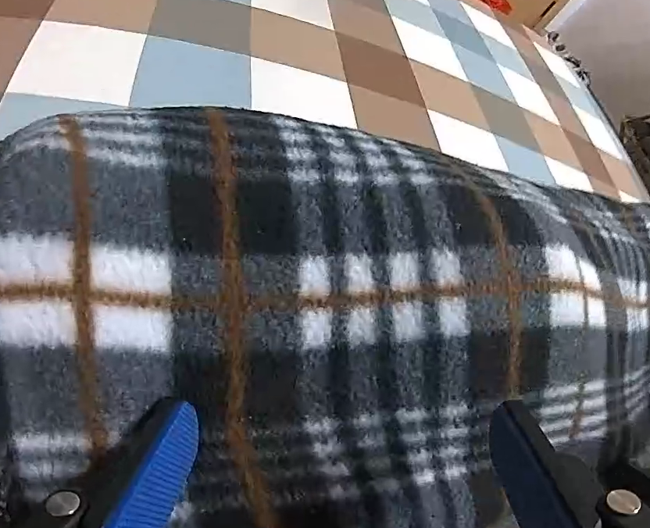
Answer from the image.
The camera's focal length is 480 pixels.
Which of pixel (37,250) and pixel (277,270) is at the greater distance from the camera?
Pixel (277,270) sits farther back.
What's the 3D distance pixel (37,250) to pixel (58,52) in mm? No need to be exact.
approx 141mm
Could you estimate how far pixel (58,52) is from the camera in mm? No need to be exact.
178mm, roughly.
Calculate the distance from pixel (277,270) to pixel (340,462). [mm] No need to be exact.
Somewhere around 51mm.
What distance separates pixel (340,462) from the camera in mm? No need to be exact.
Maybe 114mm.
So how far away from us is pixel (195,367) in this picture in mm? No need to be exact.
It's 104mm away.
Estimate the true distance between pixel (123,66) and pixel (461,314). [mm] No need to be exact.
My estimate is 176mm.
